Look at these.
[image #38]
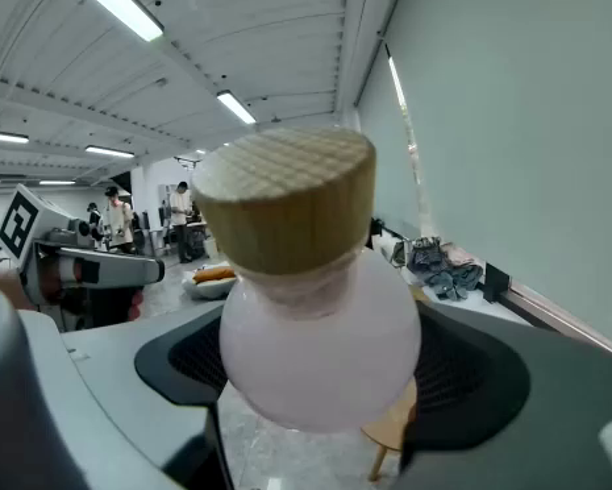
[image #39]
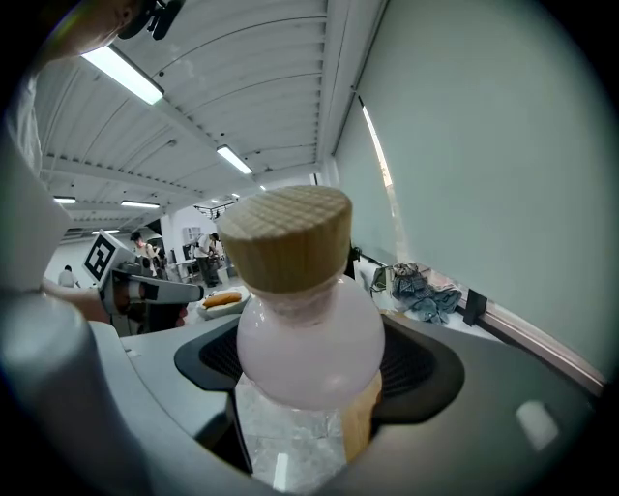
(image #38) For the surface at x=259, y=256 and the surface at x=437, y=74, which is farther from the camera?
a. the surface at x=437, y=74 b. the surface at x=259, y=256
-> a.
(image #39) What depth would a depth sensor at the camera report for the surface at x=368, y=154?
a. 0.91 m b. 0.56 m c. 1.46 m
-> c.
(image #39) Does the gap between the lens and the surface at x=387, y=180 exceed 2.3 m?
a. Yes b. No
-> b.
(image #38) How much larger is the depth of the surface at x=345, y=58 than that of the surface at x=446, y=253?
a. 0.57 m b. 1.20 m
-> a.
